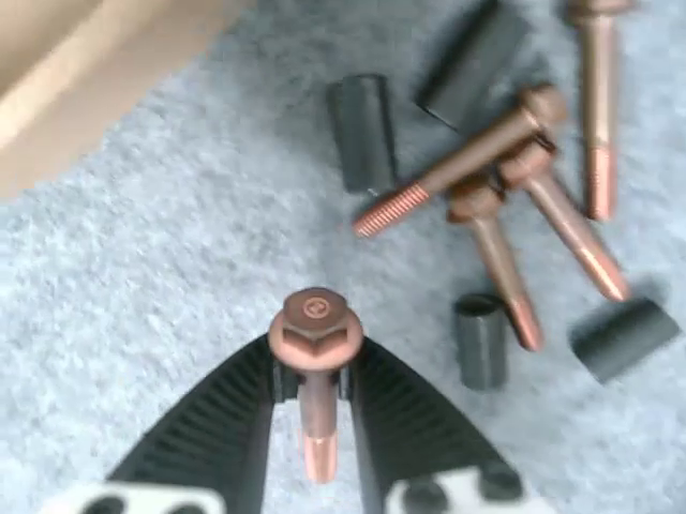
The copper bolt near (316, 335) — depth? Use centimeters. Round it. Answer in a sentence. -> Looking through the camera, the copper bolt near (316, 335) is about 11 centimeters away.
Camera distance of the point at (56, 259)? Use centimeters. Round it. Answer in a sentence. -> The camera sees the point at (56, 259) at a depth of 17 centimeters.
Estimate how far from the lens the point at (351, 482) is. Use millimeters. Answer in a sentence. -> From where the picture was taken, the point at (351, 482) is about 221 millimeters away.
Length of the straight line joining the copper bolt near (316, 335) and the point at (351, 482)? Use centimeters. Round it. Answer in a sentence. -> The actual distance between the copper bolt near (316, 335) and the point at (351, 482) is close to 14 centimeters.
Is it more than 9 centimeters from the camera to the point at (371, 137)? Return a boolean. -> true
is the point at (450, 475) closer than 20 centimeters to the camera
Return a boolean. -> true
